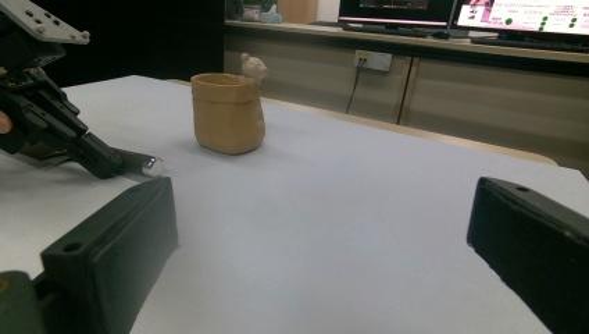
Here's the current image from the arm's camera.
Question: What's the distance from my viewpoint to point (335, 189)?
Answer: 289 millimetres

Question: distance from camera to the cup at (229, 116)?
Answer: 323 millimetres

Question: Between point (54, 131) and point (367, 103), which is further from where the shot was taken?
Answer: Point (367, 103)

